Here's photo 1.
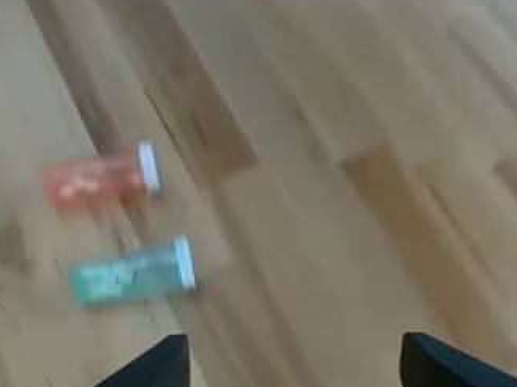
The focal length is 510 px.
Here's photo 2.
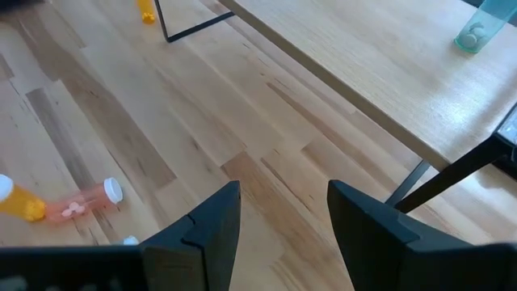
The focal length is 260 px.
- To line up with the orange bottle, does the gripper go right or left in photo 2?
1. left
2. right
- 1
